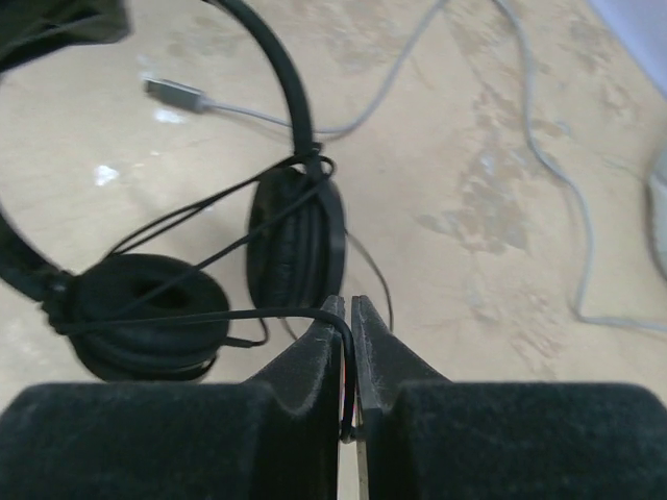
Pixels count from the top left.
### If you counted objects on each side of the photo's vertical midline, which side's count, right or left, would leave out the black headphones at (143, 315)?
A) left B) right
B

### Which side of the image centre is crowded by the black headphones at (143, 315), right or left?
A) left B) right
A

